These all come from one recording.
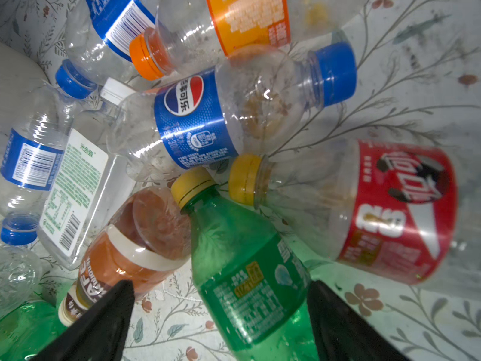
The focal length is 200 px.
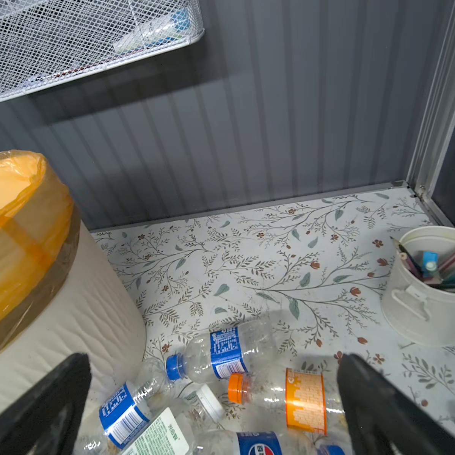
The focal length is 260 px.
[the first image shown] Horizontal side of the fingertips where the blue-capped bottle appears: left
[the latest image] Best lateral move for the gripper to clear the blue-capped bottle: right.
